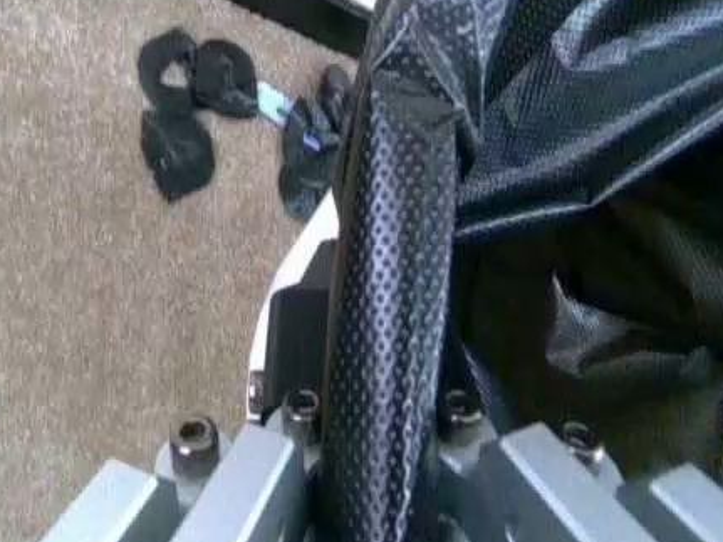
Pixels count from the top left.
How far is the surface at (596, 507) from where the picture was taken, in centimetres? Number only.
7.5

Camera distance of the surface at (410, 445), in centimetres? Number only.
8.8

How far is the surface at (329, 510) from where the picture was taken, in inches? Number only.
3.5

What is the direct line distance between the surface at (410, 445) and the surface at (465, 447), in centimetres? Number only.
1.4

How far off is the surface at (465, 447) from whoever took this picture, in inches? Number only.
3.9

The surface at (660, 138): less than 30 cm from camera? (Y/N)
Y.

